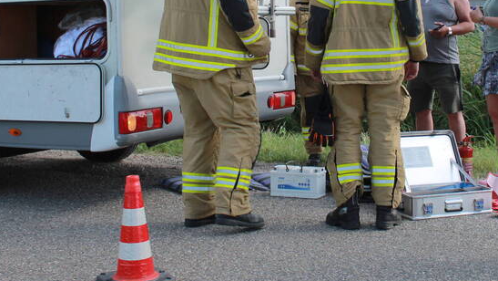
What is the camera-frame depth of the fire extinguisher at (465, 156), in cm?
639.8
